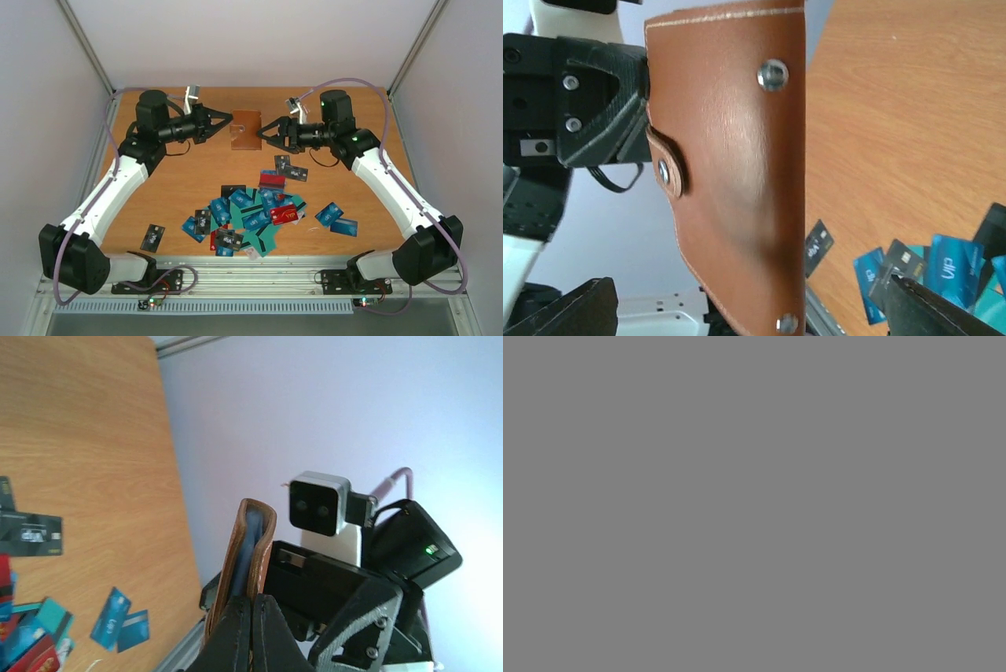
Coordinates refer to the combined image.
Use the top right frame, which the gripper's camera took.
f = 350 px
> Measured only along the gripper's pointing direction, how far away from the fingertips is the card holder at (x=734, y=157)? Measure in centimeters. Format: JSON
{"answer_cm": 1.2}
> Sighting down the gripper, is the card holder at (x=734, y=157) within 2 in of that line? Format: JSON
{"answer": true}
